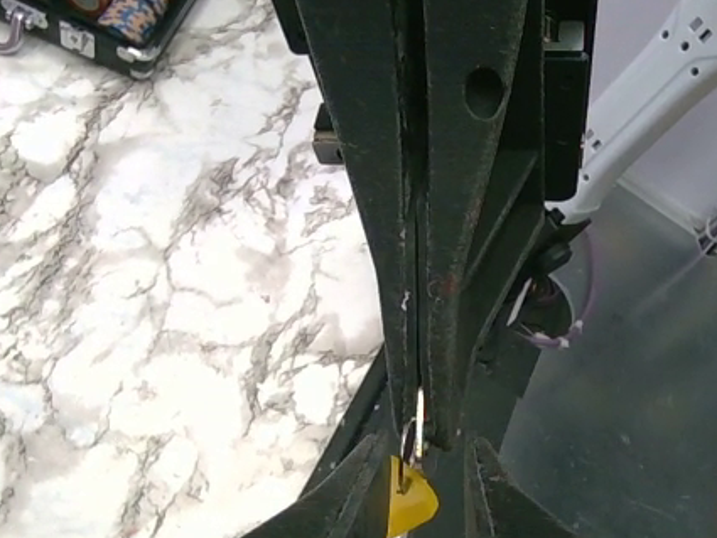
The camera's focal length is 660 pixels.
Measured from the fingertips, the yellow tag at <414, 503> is 0.027 metres away.
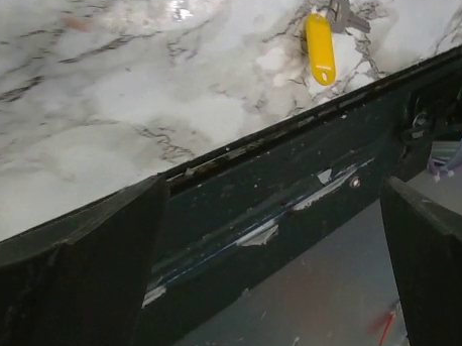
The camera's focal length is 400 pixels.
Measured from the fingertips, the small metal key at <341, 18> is 0.173 metres away.
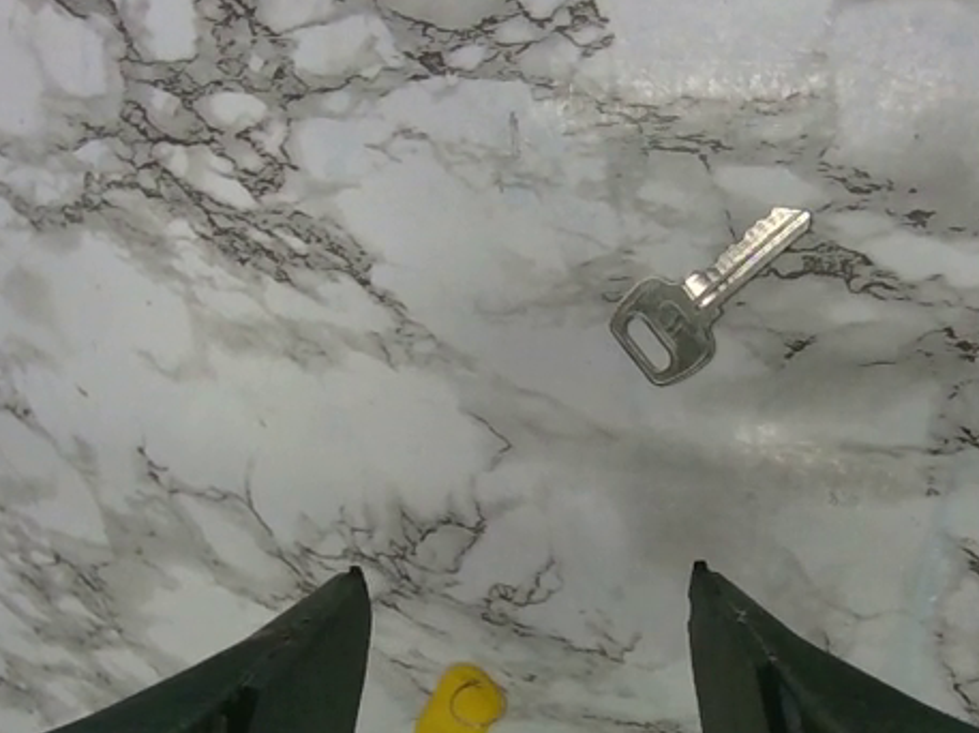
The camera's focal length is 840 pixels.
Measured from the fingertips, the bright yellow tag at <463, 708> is 0.141 metres away.
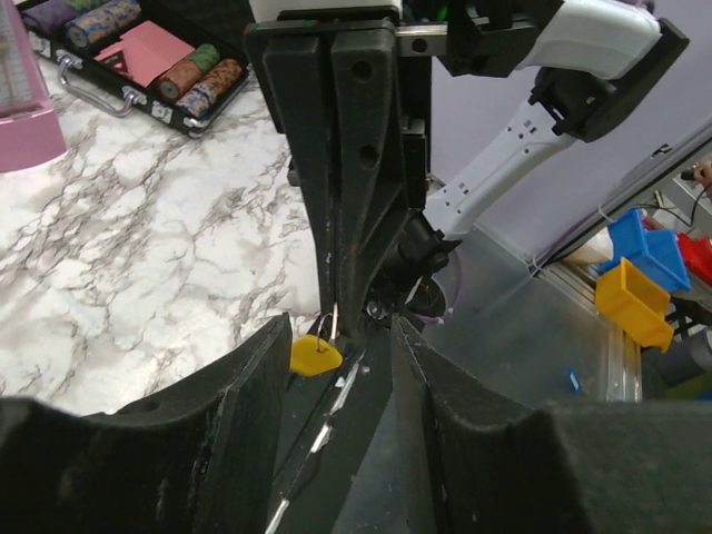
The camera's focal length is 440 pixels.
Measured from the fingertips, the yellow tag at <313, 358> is 0.053 metres away.
